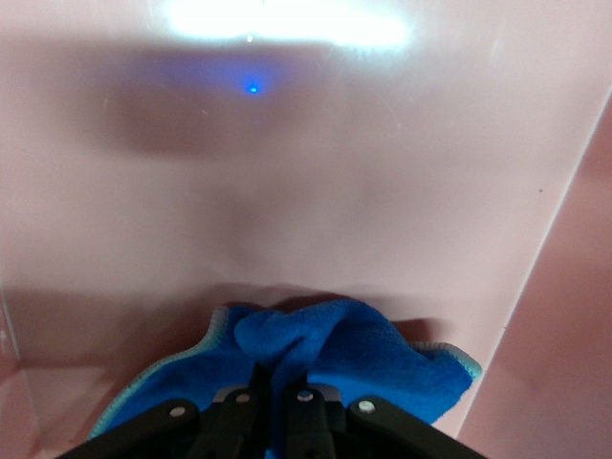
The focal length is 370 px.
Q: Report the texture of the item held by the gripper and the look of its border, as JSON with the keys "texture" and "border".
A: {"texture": "soft and fuzzy", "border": "lighter stitched edging"}
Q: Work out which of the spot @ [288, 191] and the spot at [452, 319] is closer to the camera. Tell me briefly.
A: The spot @ [288, 191] is nearer.
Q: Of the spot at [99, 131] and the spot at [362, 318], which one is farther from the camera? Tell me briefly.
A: The spot at [362, 318] is further.
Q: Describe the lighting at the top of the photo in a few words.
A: Bright, overexposed white glare
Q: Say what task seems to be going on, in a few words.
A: Wiping or handling a cloth
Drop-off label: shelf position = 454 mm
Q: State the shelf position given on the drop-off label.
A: The shelf position is 454 mm.
